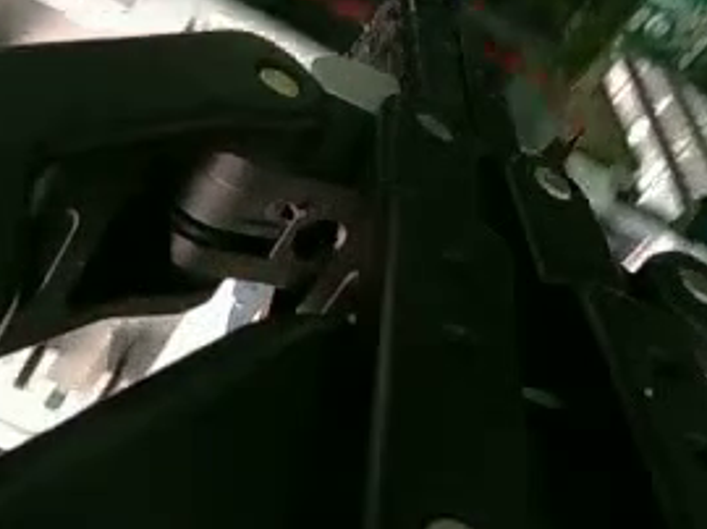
the point at (490,386) depth from viewpoint	8.5 cm
the point at (705,218) distance to camera	26.1 cm
the point at (1,320) distance from viewpoint	7.5 cm
farther from lens, the point at (213,134) or the point at (11,475)	The point at (213,134)
spatial distance the point at (19,234) to the point at (1,320)	0.8 cm
farther target (the point at (645,239), the point at (19,234))	The point at (645,239)
